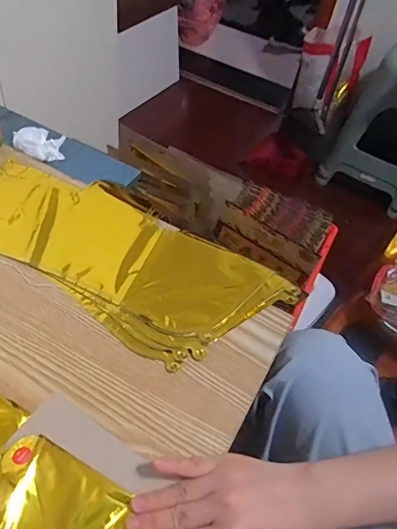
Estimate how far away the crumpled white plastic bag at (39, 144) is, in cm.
63.1
